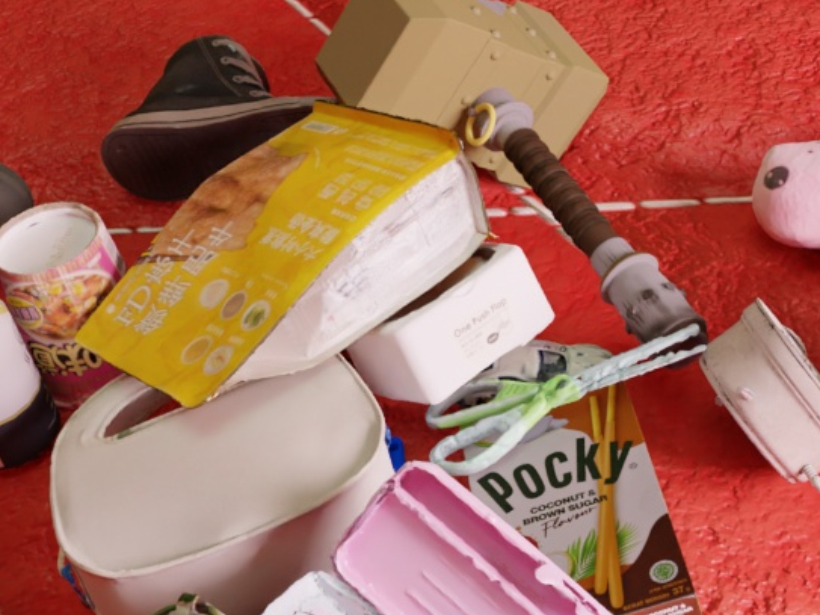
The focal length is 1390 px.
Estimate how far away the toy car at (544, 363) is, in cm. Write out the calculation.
Endpoints: (475, 378), (612, 353)
True span: about 8.7 cm
Span in pixels = sqrt((612 - 475)^2 + (378 - 353)^2) = 139 px
Distance = focal length * true span / span in pixels = 1390 * 8.7 / 139 = 87.0 cm
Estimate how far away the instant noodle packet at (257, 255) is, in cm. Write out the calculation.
Endpoints: (116, 367), (455, 135)
True span: about 24.8 cm
Span in pixels = sqrt((455 - 116)^2 + (367 - 135)^2) = 411 px
Distance = focal length * true span / span in pixels = 1390 * 24.8 / 411 = 83.9 cm
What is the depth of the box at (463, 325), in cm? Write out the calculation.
Endpoints: (374, 392), (534, 271)
True span: about 12.3 cm
Span in pixels = sqrt((534 - 374)^2 + (392 - 271)^2) = 201 px
Distance = focal length * true span / span in pixels = 1390 * 12.3 / 201 = 85.1 cm
